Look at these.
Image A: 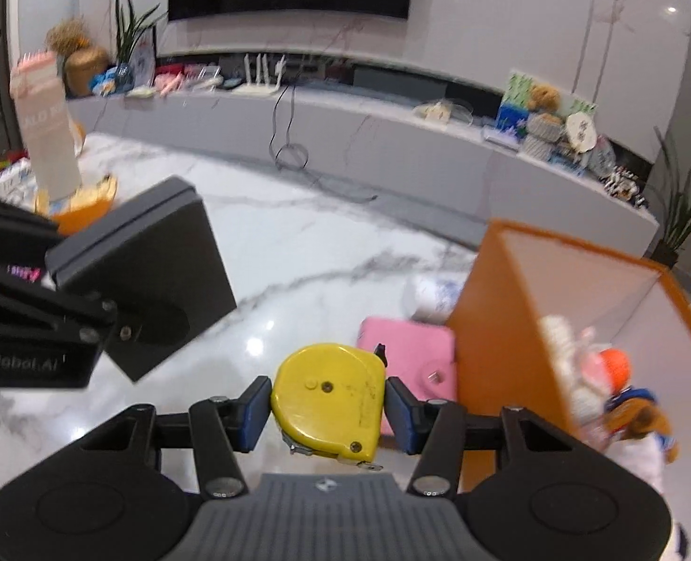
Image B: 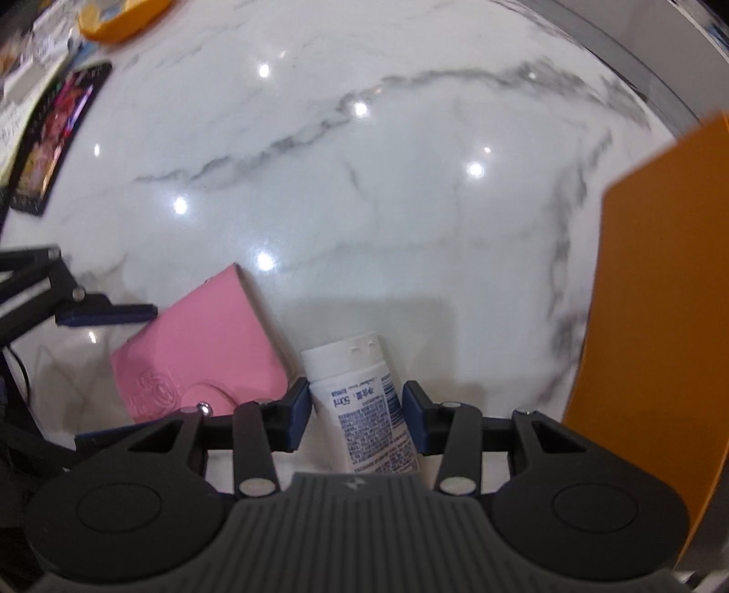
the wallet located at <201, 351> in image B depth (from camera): 7.3 inches.
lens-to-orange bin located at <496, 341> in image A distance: 7.6 inches.
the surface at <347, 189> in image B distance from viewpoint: 7.9 inches.
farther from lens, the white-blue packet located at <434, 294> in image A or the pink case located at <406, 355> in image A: The white-blue packet.
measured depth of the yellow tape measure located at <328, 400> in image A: 4.7 inches.
